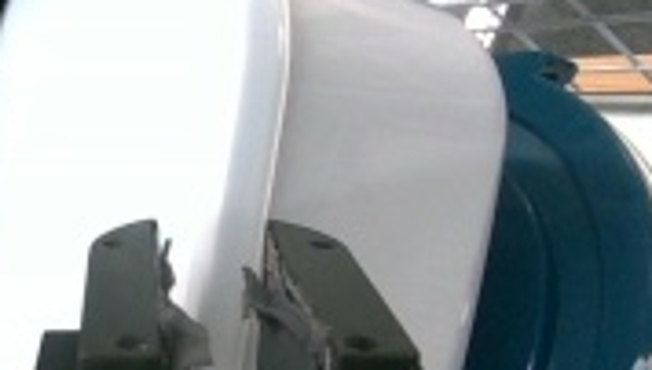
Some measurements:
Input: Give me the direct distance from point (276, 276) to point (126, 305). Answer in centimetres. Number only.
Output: 2.3
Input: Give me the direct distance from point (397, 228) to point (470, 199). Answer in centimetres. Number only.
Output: 2.6
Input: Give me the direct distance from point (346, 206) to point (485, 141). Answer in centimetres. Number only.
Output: 4.7
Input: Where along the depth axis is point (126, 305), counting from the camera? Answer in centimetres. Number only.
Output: 8.1
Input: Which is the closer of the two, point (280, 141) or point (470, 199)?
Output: point (280, 141)
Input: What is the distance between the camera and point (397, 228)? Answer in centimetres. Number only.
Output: 14.9
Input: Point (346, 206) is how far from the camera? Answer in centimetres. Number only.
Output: 13.4
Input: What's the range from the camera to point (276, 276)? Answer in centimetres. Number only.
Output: 9.9
